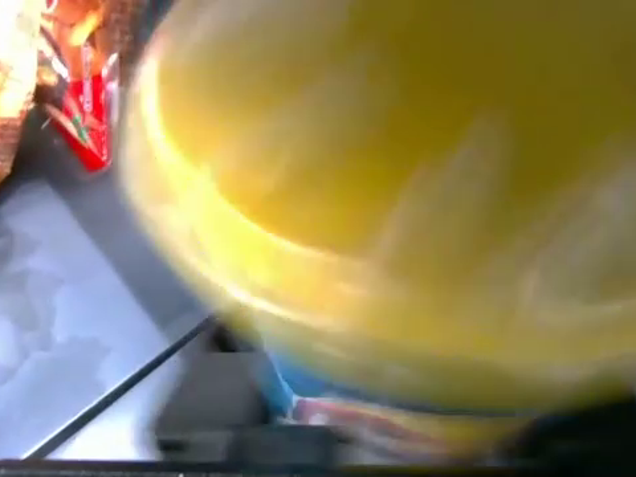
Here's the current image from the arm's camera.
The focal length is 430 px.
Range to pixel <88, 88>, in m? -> 0.308 m
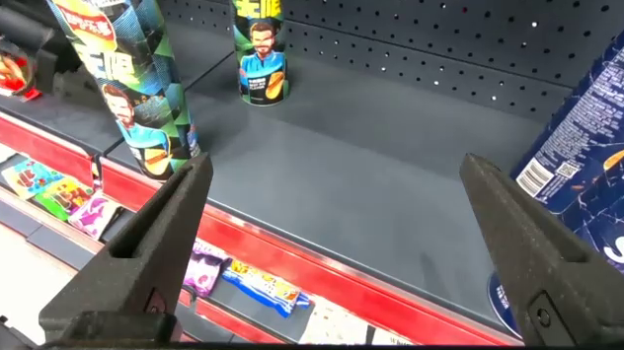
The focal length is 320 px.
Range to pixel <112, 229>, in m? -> 0.764 m
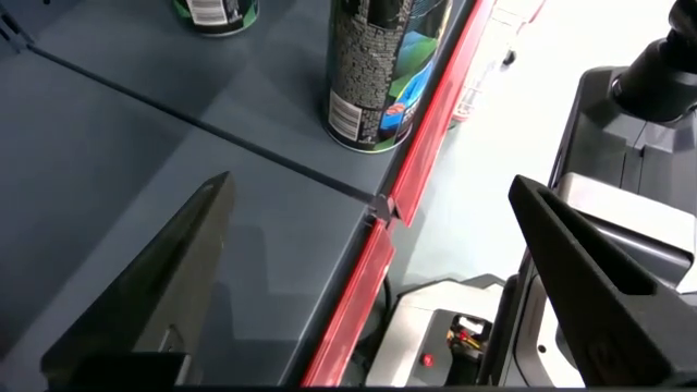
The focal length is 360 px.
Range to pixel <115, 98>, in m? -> 0.262 m
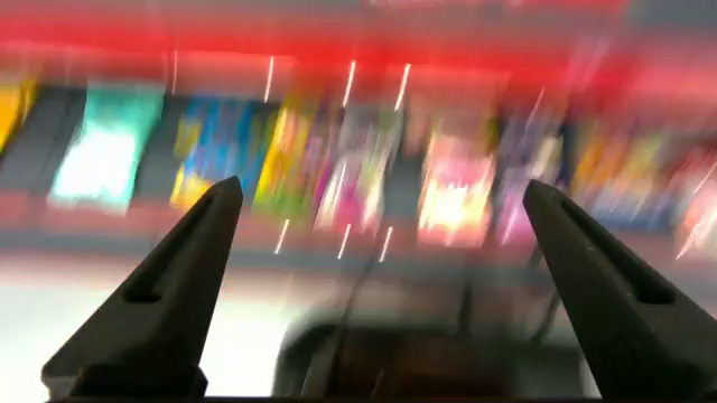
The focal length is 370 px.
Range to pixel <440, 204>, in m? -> 0.618 m
